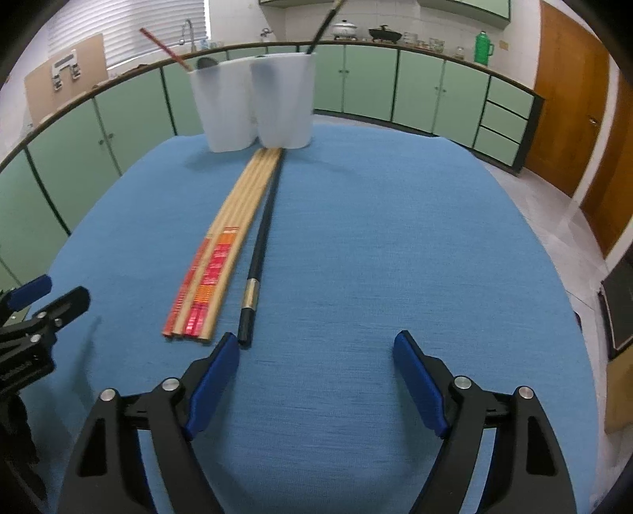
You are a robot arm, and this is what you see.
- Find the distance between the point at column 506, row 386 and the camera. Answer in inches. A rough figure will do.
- 4in
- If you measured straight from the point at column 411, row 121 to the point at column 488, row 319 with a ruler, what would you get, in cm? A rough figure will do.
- 212cm
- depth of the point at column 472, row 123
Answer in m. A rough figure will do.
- 1.36m
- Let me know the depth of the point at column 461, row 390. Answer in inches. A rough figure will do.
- 3in
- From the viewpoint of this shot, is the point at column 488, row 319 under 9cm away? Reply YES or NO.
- NO
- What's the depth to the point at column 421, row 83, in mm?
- 1359mm
